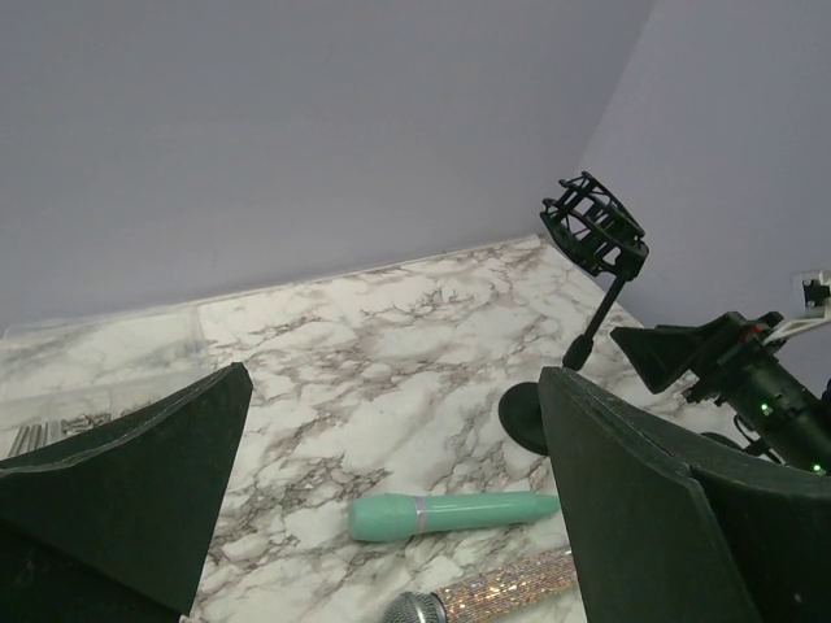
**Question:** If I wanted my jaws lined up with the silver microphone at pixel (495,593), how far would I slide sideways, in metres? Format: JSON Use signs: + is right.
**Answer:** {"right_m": 0.075}

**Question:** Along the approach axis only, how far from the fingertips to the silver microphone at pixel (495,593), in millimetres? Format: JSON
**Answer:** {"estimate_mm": 20}

